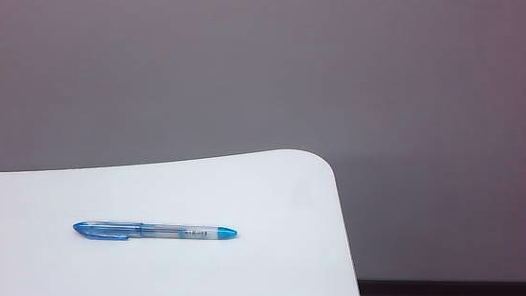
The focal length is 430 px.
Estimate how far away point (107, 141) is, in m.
0.868
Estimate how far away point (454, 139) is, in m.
0.818
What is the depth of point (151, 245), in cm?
38.5
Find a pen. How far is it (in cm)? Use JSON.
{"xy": [93, 230], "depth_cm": 40.4}
